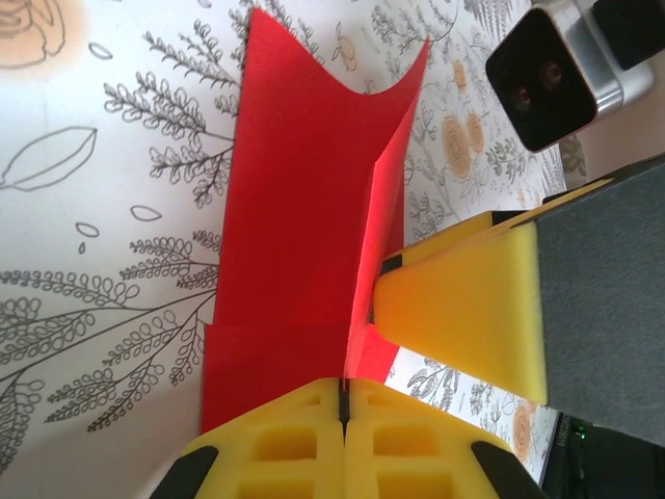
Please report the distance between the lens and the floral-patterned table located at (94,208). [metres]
0.085 m
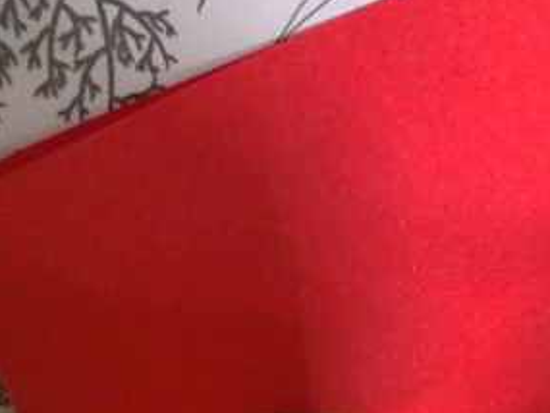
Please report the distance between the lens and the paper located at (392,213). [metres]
0.088 m
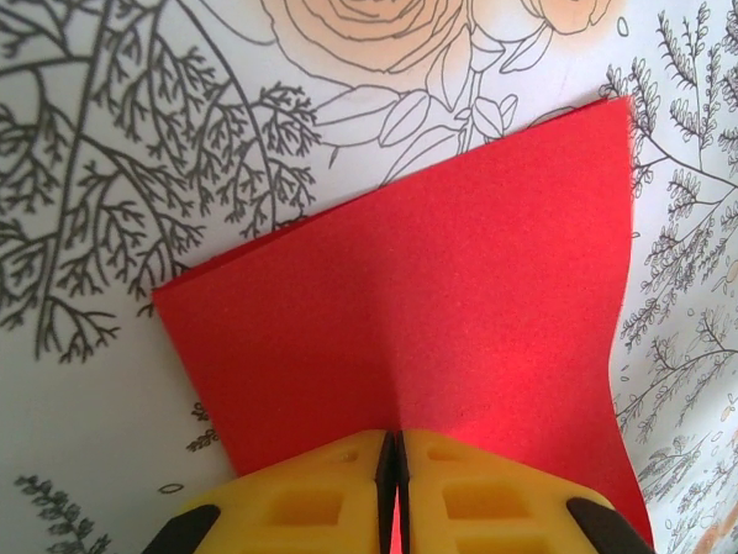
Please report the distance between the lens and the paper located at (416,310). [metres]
0.084 m
